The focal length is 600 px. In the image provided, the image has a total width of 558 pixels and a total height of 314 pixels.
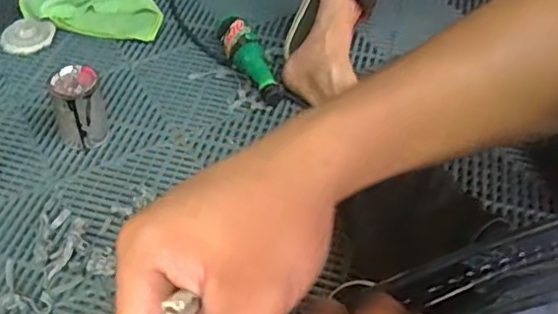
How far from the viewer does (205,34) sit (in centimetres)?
105.3

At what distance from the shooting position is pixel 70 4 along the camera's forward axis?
3.412 feet

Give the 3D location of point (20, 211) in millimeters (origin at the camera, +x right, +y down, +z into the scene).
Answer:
(-351, 72, 766)

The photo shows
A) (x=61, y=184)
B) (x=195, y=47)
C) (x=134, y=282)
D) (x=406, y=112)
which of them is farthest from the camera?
(x=195, y=47)

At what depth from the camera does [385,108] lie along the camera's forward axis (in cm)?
26.5

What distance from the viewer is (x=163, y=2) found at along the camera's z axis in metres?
1.11

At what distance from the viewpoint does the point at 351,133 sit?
257 mm

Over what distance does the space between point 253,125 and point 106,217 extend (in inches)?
10.66

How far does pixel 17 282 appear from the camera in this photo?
0.69m

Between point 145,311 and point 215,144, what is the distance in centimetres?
65.4

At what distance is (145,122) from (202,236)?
0.70 meters

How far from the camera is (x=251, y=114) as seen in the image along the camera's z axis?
0.92m

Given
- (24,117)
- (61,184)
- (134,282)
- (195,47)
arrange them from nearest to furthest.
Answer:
(134,282) < (61,184) < (24,117) < (195,47)

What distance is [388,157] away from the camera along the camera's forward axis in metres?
0.27

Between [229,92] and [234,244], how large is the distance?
73.9cm

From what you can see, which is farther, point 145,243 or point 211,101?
point 211,101

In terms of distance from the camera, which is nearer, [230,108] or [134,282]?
[134,282]

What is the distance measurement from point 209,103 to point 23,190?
0.31 meters

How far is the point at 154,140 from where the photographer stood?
877 millimetres

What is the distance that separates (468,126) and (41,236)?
1.975 ft

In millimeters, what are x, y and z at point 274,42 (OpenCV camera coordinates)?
(-14, -193, 1051)

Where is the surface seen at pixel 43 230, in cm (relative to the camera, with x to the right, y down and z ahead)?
(-30.6, 9.5, 73.8)

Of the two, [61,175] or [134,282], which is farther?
[61,175]
